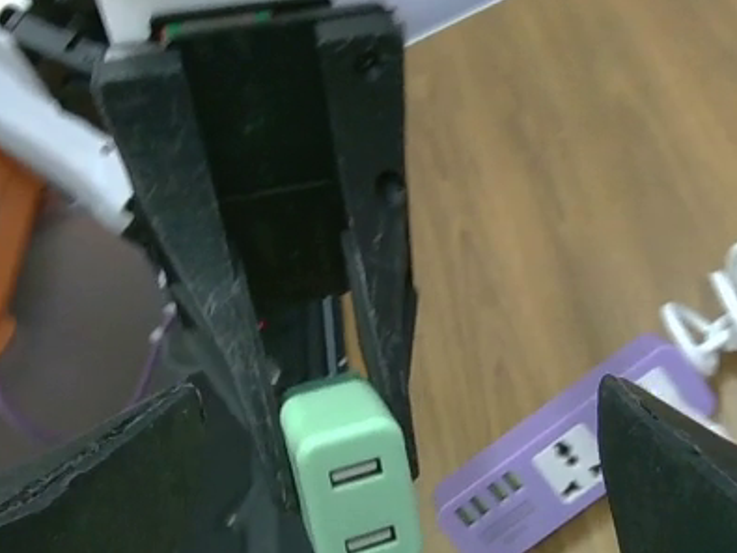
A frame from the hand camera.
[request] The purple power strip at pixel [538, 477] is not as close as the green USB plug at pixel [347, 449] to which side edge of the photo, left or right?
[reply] left
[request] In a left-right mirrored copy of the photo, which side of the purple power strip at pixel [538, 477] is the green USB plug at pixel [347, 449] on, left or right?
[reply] right
